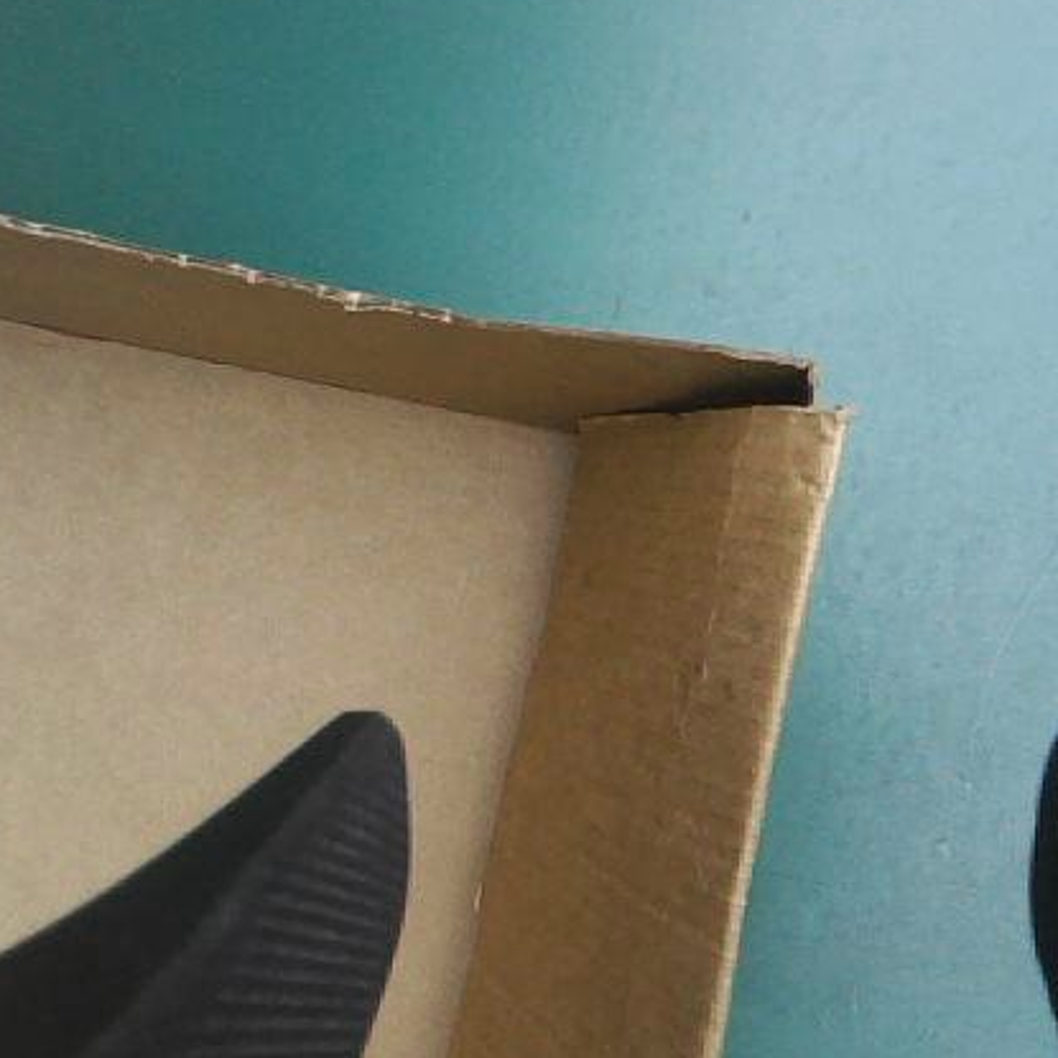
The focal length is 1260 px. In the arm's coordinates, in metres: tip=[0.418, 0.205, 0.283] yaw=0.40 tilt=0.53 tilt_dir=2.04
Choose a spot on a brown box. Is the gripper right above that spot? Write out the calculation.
Brown box: at (220, 508)
Going straight down, the gripper lands at: (737, 731)
Gap right in the picture ≈ -0.120 m
Gap up in the picture ≈ 0.050 m
Picture right, in the arm's axes = (cos(yaw), sin(yaw)) = (cos(0.40), sin(0.40)) = (0.921, 0.389)
Picture up, in the arm's axes = (-sin(yaw), cos(yaw)) = (-0.389, 0.921)
Move = gap right × picture right + gap up × picture up = -0.120 × (0.921, 0.389) + 0.050 × (-0.389, 0.921) = (-0.130, -0.001) m
Target = tip + move = (0.418, 0.205) + (-0.130, -0.001) = (0.288, 0.204) m
Length of the move = √((-0.130)² + (-0.001)²) = 0.130 m
Lined up (within 0.02 m)? 0.130 ≥ 0.02, so no
